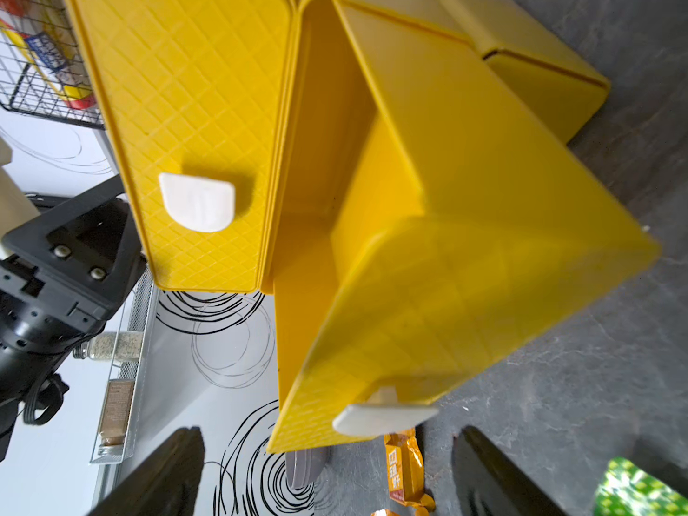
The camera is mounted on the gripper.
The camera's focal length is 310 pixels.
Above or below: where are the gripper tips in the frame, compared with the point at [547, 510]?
above
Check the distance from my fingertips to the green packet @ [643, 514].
5.1 inches
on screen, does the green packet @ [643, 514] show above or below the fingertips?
below
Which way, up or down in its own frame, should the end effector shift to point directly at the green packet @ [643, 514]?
down
